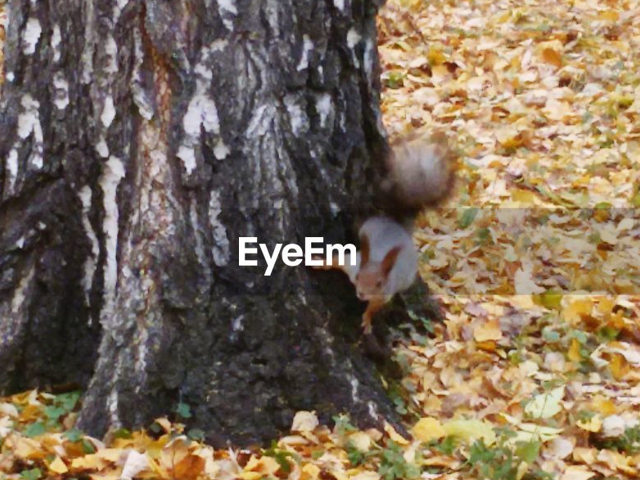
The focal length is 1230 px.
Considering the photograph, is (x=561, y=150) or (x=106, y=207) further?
(x=561, y=150)

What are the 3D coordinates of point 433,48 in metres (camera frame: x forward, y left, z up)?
(6.83, -0.63, 1.06)

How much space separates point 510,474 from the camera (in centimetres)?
331

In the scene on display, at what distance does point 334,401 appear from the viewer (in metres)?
3.46

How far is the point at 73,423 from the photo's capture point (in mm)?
3511

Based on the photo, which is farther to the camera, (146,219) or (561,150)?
(561,150)

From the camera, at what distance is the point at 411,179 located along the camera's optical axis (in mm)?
3658

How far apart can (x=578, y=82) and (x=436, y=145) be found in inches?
112

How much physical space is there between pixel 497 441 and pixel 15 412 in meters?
1.38

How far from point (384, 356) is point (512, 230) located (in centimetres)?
142

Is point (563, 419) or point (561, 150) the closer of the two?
point (563, 419)

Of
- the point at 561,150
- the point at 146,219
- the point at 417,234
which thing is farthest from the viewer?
the point at 561,150

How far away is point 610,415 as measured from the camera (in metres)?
3.66

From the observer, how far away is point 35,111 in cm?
349

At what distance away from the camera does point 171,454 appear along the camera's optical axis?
3255mm

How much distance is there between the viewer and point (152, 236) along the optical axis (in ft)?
11.1

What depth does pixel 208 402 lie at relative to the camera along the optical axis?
11.1 feet

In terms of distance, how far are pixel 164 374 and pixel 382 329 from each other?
77 centimetres

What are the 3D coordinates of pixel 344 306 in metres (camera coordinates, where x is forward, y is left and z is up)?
(3.63, -0.07, -0.19)

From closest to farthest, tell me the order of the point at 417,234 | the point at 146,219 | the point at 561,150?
the point at 146,219
the point at 417,234
the point at 561,150

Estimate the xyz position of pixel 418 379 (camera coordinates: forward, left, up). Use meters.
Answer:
(3.83, -0.31, -0.44)

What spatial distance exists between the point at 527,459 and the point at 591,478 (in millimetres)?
203

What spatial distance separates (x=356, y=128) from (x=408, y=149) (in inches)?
8.2
